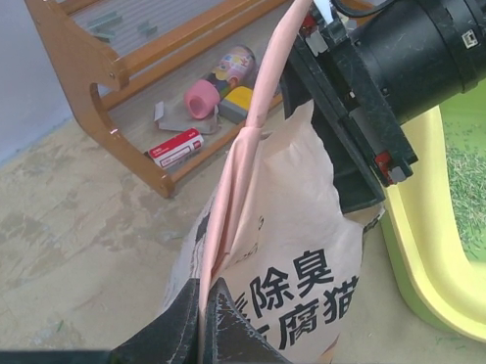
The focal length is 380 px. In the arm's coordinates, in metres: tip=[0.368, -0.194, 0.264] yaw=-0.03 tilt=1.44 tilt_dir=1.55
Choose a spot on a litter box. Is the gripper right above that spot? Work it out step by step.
Litter box: at (419, 241)
Where the gripper would land: (207, 288)
Error right in the image ≈ 0.176 m
Error up in the image ≈ 0.114 m
Image right, in the arm's axes = (cos(yaw), sin(yaw)) = (cos(-0.03), sin(-0.03)) = (1.000, -0.030)
Image up, in the arm's axes = (-sin(yaw), cos(yaw)) = (0.030, 1.000)
Move = error right × image right + error up × image up = 0.176 × (1.000, -0.030) + 0.114 × (0.030, 1.000) = (0.179, 0.109) m
New position = tip + move = (0.368, -0.194) + (0.179, 0.109) = (0.547, -0.085) m
Length of the move = √(0.179² + 0.109²) = 0.210 m
Lined up (within 0.02 m)? 0.210 ≥ 0.02, so no
